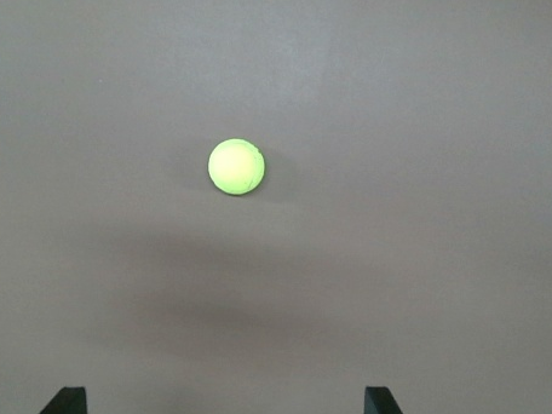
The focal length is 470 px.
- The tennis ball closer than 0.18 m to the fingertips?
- Nope.
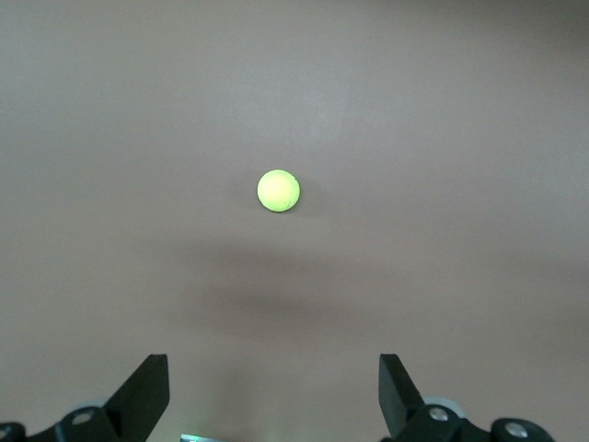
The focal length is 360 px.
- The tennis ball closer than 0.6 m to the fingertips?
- Yep.
